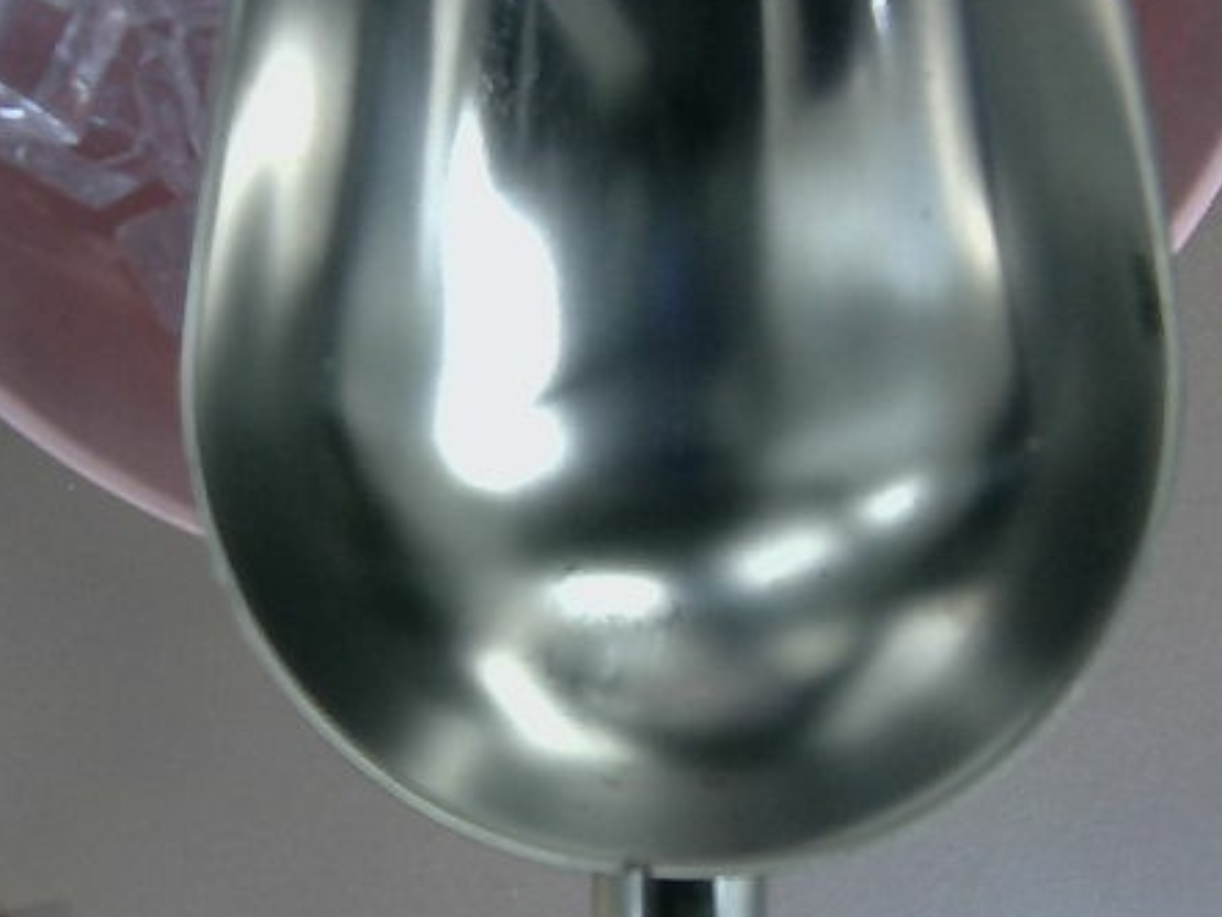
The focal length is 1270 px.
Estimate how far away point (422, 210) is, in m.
0.147
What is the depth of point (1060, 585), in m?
0.140
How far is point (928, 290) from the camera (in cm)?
14.6
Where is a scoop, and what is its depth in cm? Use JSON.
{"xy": [681, 342], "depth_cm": 14.5}
